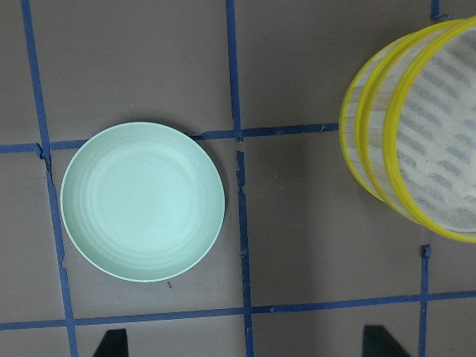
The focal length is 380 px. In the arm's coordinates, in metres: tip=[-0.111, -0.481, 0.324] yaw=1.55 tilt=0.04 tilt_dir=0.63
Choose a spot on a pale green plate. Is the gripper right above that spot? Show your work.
Pale green plate: at (143, 200)
Going straight down, the gripper lands at: (218, 209)
Gap right in the image ≈ -0.095 m
Gap up in the image ≈ 0.011 m
Image right, in the arm's axes = (cos(yaw), sin(yaw)) = (cos(1.55), sin(1.55)) = (0.021, 1.000)
Image up, in the arm's axes = (-sin(yaw), cos(yaw)) = (-1.000, 0.021)
Move = gap right · image right + gap up · image up = -0.095 · (0.021, 1.000) + 0.011 · (-1.000, 0.021) = (-0.013, -0.095) m
New position = tip + move = (-0.111, -0.481) + (-0.013, -0.095) = (-0.124, -0.576) m
Distance to move = √((-0.013)² + (-0.095)²) = 0.096 m
Lined up (within 0.02 m)? 0.096 ≥ 0.02, so no
